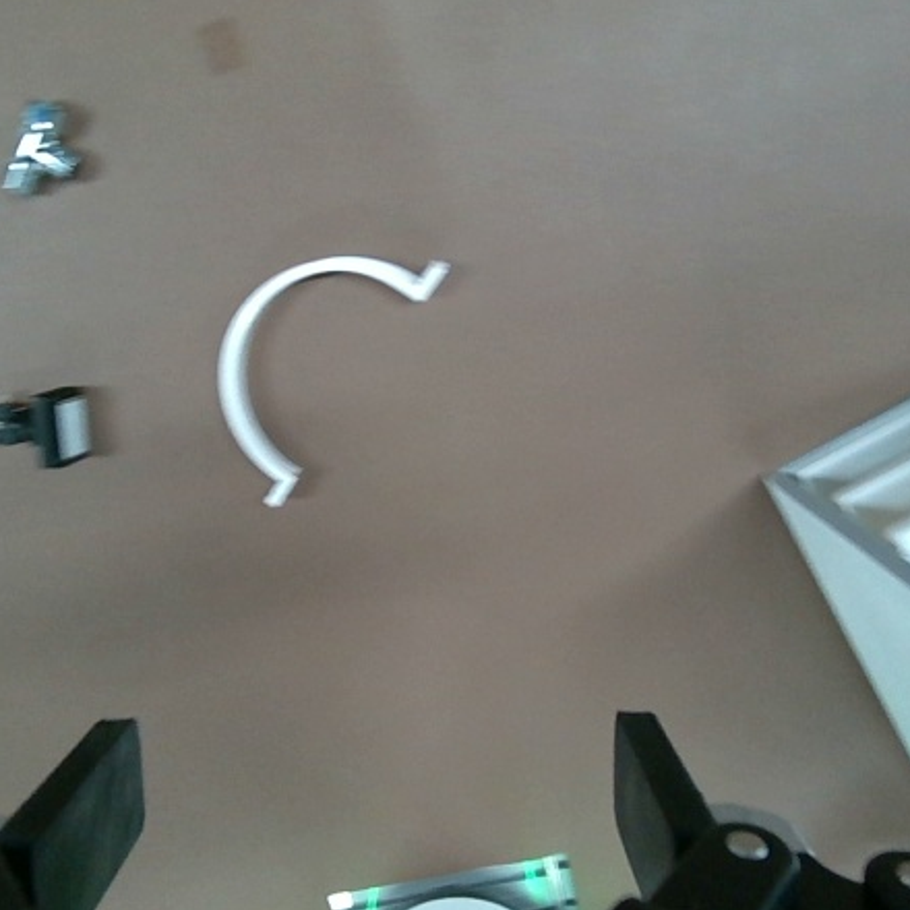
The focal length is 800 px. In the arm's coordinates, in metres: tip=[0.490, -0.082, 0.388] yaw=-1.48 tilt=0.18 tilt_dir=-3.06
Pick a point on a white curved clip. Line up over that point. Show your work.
White curved clip: pixel (414, 286)
Going straight down, the gripper lands at: (417, 369)
Gap right in the image ≈ 0.000 m
Gap up in the image ≈ 0.057 m
Image right, in the arm's axes = (cos(yaw), sin(yaw)) = (cos(-1.48), sin(-1.48)) = (0.091, -0.996)
Image up, in the arm's axes = (-sin(yaw), cos(yaw)) = (0.996, 0.091)
Move = gap right × image right + gap up × image up = 0.000 × (0.091, -0.996) + 0.057 × (0.996, 0.091) = (0.057, 0.005) m
New position = tip + move = (0.490, -0.082) + (0.057, 0.005) = (0.547, -0.077) m
Length of the move = √(0.057² + 0.005²) = 0.057 m
Lined up to begin with (within 0.02 m)? 0.057 ≥ 0.02, so no
